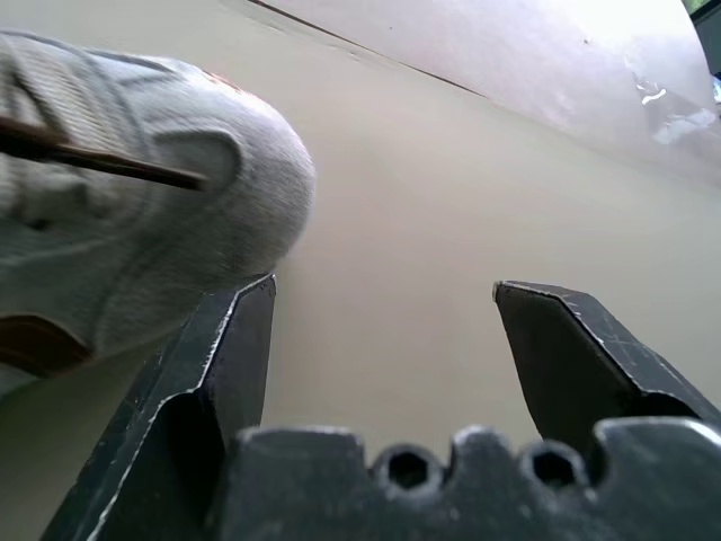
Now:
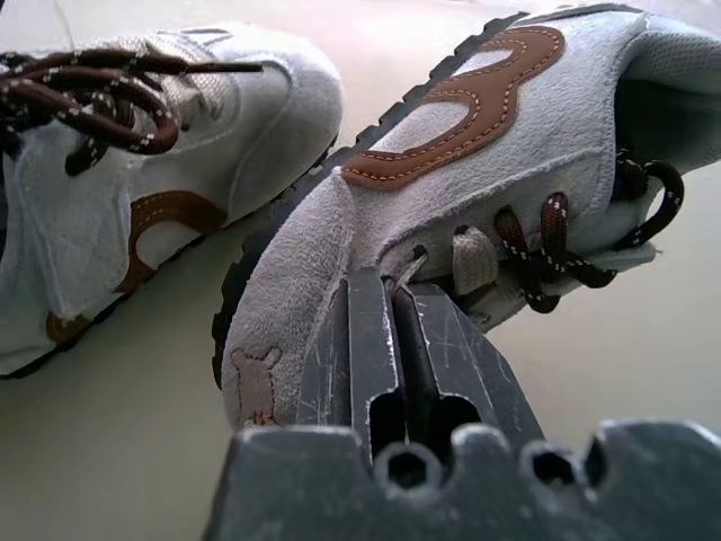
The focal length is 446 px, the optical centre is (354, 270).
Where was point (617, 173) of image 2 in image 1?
hidden
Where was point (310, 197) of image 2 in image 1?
hidden
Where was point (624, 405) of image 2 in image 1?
out of view
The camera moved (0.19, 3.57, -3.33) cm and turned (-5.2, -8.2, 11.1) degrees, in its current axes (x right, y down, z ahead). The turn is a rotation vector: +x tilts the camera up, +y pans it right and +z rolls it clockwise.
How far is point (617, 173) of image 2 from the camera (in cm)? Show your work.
Same point in image 1: hidden, so can't triangulate
Estimated depth ≈ 9.9 cm
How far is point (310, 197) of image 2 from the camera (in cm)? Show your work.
Same point in image 1: hidden, so can't triangulate
Estimated depth ≈ 11.4 cm
